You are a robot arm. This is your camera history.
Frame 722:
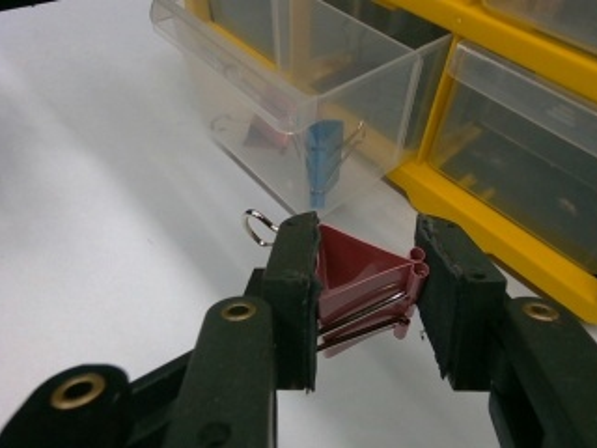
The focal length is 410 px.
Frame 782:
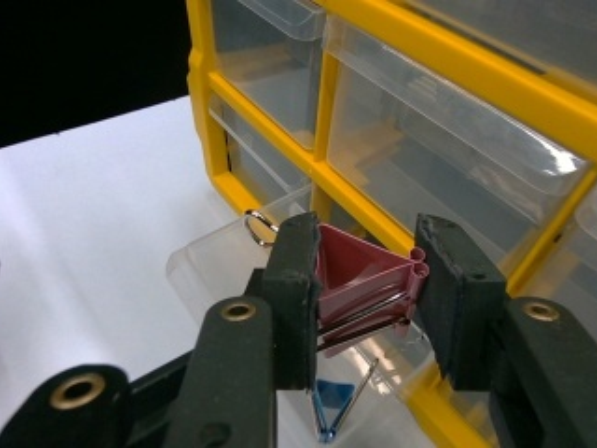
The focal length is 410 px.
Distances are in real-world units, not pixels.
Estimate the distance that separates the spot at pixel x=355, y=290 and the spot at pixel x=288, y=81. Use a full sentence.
The direct distance between the spot at pixel x=355, y=290 and the spot at pixel x=288, y=81 works out to 16.7 cm.
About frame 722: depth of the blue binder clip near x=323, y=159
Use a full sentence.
In camera coordinates, the blue binder clip near x=323, y=159 has a depth of 18.5 cm.
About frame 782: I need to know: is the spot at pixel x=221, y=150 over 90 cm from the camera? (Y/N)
N
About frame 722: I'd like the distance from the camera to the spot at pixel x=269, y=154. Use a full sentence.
Judging by eye, the spot at pixel x=269, y=154 is 21.1 cm from the camera.
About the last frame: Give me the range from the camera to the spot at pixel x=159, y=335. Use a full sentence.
The z-distance from the camera to the spot at pixel x=159, y=335 is 28.8 cm.
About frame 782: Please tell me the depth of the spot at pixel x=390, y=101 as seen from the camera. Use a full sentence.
The spot at pixel x=390, y=101 appears at a camera distance of 17.3 cm.
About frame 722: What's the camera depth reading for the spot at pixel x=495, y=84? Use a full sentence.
From where the picture was taken, the spot at pixel x=495, y=84 is about 17.4 cm away.
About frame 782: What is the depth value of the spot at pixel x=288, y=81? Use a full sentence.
The spot at pixel x=288, y=81 sits 22.7 cm from the camera.
